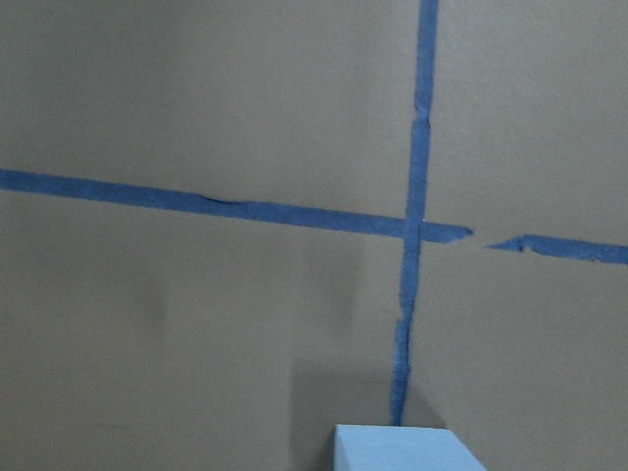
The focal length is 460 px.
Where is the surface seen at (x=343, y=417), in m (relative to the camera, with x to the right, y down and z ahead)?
(0.015, 0.092, 0.234)

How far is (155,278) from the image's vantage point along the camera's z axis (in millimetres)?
231

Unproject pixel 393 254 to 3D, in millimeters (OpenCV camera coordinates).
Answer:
(42, 9, 239)

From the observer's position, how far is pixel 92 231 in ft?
0.757

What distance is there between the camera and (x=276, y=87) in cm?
23.9

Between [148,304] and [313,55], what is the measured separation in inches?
6.10

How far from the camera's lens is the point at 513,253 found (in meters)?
0.243

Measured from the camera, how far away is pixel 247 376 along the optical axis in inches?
9.14

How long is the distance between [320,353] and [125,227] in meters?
0.119

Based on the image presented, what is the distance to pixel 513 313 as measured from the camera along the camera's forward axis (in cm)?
24.2

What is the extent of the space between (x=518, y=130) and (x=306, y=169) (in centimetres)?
11.7

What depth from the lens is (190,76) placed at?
23.7 centimetres

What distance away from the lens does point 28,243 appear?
9.00 inches

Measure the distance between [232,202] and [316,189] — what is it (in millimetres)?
44

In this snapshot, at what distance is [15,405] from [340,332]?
6.53 inches

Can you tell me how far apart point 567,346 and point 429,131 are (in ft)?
0.448

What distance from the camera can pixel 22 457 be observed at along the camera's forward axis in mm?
224

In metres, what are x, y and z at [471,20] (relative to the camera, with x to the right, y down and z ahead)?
(0.085, -0.119, 0.248)
